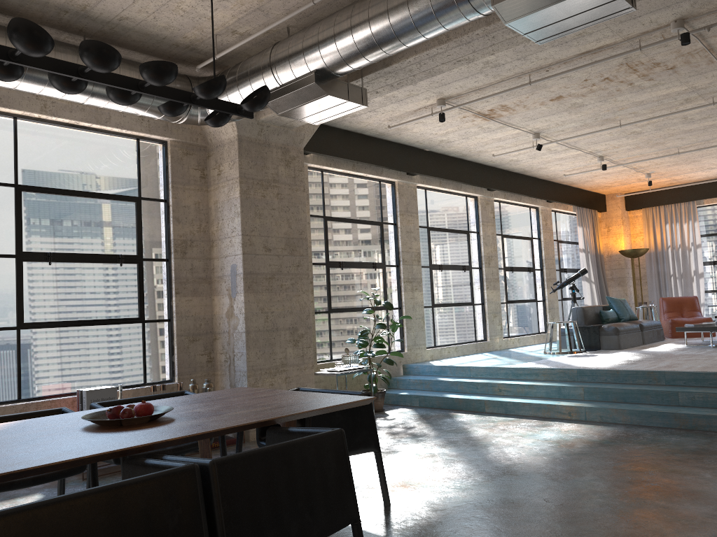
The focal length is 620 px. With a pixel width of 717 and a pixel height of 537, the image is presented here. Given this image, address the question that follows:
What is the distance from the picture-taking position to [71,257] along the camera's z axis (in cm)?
575

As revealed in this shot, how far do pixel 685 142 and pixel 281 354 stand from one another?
7450 mm

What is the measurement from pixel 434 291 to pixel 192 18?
5.78 m

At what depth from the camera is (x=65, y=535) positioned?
1865mm

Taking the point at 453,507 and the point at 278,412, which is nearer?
the point at 278,412

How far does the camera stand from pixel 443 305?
9.91 meters

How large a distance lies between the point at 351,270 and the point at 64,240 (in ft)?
12.4

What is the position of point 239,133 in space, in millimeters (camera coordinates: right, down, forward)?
(-1244, -1405, 6471)

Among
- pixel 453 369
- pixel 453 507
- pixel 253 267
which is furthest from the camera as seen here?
pixel 453 369

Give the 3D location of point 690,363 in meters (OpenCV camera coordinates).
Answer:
(3.77, 1.08, 7.06)

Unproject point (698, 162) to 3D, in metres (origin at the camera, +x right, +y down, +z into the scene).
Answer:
(6.27, -1.96, 11.45)

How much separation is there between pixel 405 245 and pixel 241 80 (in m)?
4.27

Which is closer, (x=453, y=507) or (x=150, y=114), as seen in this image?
(x=453, y=507)

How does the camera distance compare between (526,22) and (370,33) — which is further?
(370,33)

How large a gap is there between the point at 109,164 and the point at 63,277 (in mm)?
1211

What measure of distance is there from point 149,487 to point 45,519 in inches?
13.0

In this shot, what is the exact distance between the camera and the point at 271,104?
546 centimetres

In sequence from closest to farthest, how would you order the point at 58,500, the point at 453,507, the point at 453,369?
the point at 58,500 → the point at 453,507 → the point at 453,369

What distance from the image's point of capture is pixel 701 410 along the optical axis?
585 cm

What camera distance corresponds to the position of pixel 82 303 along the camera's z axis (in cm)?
580

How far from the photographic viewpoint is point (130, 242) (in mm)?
6189

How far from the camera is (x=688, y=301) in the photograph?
38.6 ft

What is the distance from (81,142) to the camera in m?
5.92
